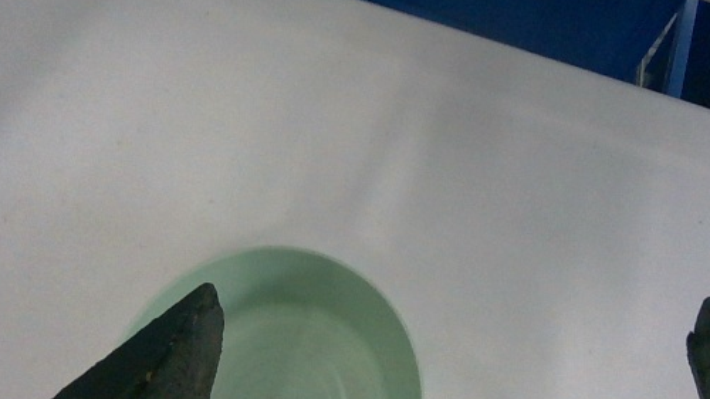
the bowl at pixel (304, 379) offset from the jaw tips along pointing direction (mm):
102
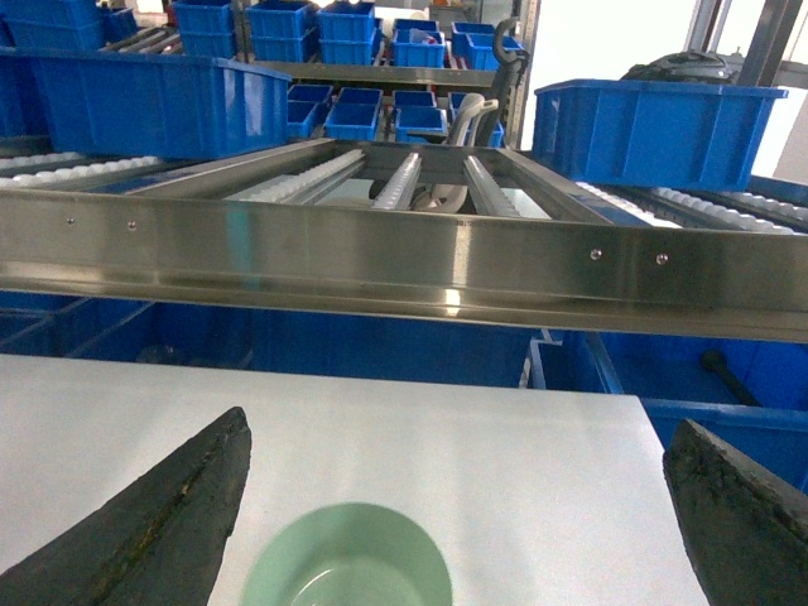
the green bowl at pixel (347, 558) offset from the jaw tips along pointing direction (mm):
139
